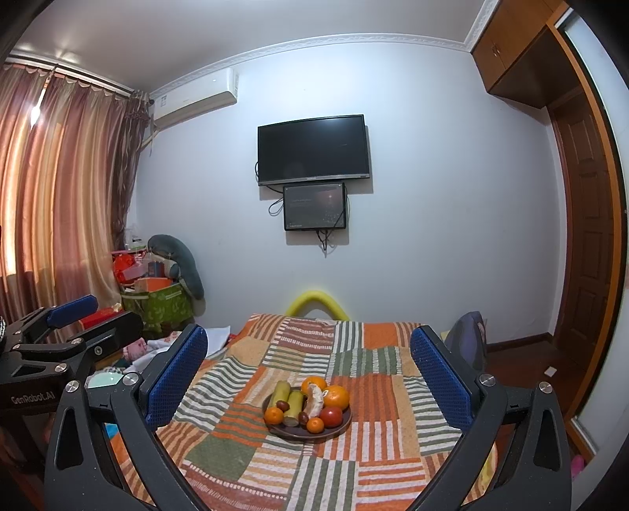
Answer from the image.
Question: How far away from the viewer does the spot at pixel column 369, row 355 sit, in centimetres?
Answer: 67.9 cm

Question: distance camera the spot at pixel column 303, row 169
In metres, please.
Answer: 1.463 m

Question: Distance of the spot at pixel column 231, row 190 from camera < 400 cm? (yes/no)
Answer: Yes

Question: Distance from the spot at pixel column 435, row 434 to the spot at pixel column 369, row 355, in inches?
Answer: 13.7 in

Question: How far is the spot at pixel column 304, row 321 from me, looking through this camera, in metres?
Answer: 0.893 m

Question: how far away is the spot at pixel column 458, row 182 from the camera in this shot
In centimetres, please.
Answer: 133.2 cm

